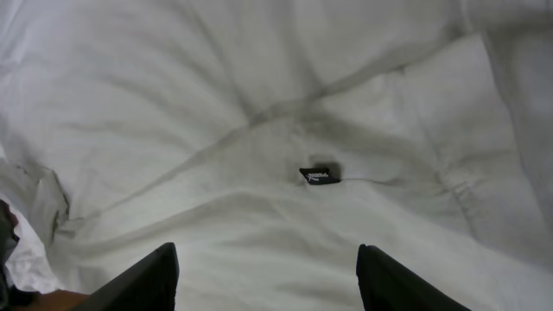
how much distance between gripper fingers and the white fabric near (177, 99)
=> 137 mm.
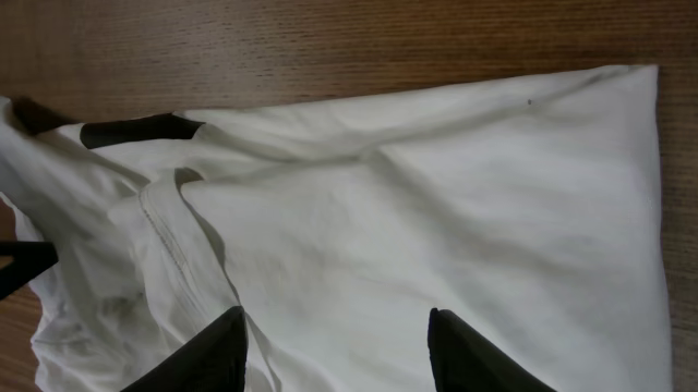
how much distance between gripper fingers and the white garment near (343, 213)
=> 102 mm.
